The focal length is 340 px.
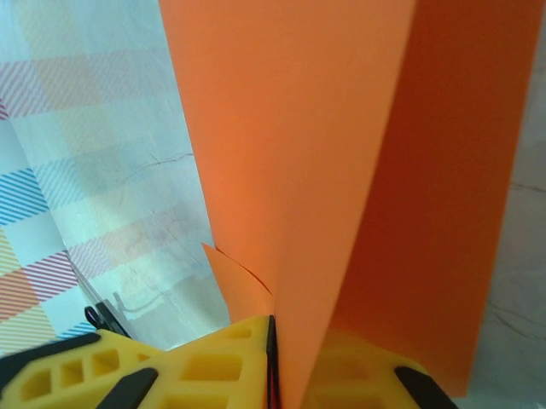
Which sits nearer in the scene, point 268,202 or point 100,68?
point 268,202

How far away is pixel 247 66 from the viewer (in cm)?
8.4

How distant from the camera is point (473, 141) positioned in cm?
5.2

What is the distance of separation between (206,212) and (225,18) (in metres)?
0.072

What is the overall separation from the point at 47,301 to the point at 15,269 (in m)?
0.092

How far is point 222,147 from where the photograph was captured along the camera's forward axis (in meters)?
0.106

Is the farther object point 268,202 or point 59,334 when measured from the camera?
point 59,334

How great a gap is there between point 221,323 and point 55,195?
401 millimetres

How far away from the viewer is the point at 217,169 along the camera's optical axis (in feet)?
0.372

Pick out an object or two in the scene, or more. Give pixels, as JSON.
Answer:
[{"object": "orange paper", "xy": [341, 169]}]

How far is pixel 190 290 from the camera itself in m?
0.183

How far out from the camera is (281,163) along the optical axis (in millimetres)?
87

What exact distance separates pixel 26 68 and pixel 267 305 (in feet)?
1.025

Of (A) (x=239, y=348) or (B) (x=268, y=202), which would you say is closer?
(A) (x=239, y=348)

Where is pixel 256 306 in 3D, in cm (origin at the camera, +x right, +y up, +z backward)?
(-0.5, -3.8, -12.6)

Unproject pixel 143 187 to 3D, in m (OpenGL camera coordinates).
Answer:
(-0.066, 0.009, -0.177)

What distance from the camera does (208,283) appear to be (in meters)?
0.160

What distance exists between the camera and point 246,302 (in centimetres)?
13.2
